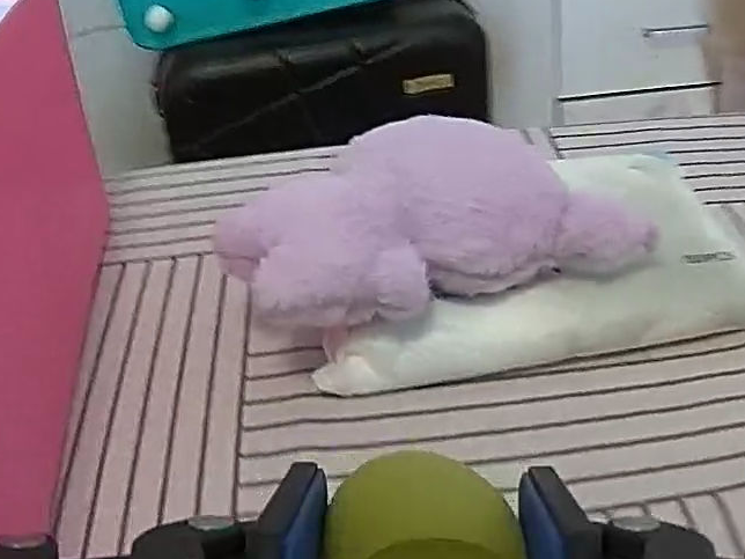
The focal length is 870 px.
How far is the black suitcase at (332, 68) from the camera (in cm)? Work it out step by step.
True span ≈ 34.3 cm
Endpoints: (155, 98), (487, 42)
Span in pixels = √((487 − 155)² + (98 − 42)²) = 337 px
Depth = focal length × true span ÷ span in pixels = 870 × 34.3 ÷ 337 = 88.5 cm
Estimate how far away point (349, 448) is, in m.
0.23
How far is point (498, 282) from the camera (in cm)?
24.3
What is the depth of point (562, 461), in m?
0.23
